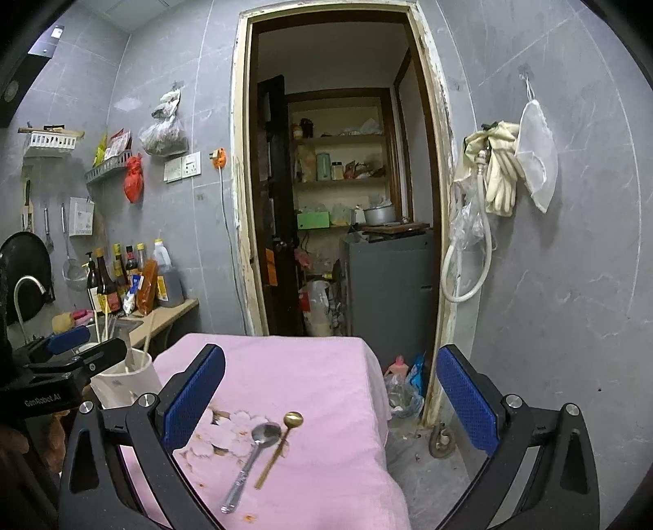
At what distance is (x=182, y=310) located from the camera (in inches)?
30.26

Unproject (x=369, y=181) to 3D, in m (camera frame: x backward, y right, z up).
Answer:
(-2.031, 0.356, 0.807)

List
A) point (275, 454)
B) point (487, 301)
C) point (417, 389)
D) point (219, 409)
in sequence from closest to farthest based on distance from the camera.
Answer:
point (275, 454) < point (219, 409) < point (487, 301) < point (417, 389)

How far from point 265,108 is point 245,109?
89.7 cm

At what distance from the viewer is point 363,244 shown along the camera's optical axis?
3.802 ft

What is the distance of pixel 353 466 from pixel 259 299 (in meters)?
0.749

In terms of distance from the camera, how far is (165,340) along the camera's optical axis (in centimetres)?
78.1

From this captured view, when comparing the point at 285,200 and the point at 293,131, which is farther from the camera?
the point at 293,131

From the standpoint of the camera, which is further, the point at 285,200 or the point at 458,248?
the point at 285,200

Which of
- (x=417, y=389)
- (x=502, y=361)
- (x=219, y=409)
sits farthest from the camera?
(x=417, y=389)

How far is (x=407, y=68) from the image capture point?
119.9 centimetres

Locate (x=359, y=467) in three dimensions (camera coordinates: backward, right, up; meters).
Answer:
(-0.238, 0.038, -0.233)

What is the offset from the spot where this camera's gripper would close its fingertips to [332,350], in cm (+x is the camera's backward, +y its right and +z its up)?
(-39.3, 0.8, -12.5)

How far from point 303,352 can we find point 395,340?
0.906 meters

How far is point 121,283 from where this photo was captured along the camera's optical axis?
76.8 centimetres

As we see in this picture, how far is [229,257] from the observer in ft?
2.749

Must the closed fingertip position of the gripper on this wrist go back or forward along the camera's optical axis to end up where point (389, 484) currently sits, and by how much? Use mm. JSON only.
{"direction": "forward", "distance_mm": 84}

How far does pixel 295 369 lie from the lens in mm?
459

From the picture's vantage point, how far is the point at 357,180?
6.474 ft

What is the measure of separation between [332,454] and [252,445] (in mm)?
109

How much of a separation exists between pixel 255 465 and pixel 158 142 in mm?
960

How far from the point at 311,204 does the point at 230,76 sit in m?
1.465

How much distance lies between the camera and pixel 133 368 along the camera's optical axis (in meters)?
0.278

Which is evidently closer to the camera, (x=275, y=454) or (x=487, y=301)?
(x=275, y=454)

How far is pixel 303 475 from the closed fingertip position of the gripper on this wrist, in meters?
0.228

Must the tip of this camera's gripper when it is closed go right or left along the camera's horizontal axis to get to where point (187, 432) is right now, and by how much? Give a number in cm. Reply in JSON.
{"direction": "left", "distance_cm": 5.0}

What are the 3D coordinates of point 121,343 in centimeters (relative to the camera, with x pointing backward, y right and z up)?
(-13.6, -15.7, -5.1)
